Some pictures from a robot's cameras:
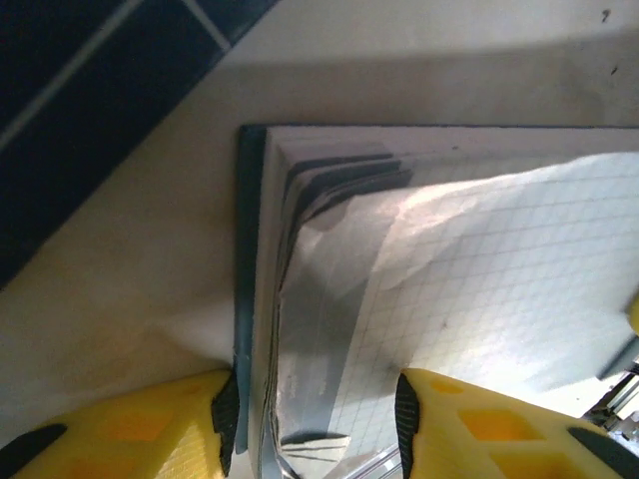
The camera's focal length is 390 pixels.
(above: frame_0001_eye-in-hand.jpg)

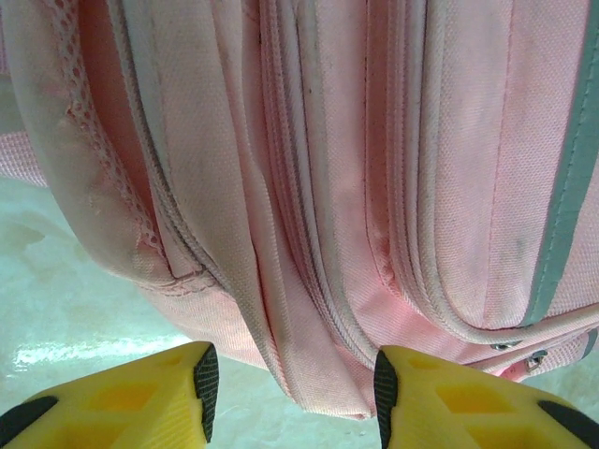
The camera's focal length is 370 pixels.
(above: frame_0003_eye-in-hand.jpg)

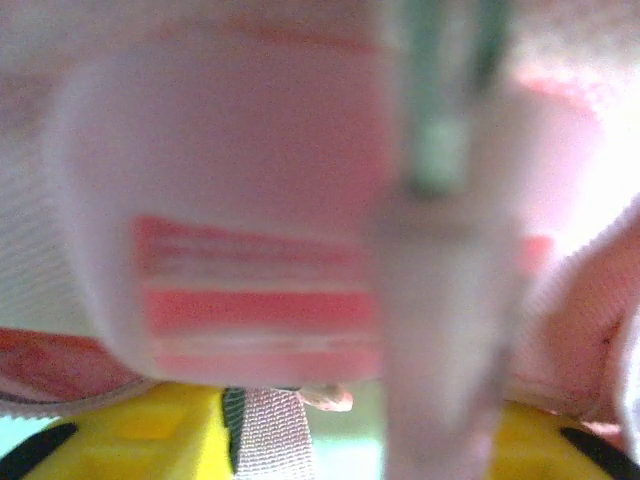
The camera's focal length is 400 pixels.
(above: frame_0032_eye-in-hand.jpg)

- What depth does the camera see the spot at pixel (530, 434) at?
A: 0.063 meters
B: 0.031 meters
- A
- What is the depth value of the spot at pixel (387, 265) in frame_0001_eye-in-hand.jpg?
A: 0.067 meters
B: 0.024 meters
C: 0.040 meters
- A
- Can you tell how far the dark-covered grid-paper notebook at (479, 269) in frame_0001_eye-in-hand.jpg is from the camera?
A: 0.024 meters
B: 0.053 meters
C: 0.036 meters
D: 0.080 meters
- D
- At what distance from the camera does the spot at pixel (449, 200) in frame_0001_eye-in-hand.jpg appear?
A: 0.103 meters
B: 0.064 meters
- B
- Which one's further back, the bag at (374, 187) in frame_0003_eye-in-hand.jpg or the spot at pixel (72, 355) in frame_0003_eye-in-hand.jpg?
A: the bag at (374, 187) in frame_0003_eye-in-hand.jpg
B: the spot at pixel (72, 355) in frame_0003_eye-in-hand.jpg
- B
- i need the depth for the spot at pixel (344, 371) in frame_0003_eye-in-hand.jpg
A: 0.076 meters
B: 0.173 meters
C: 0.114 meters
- C
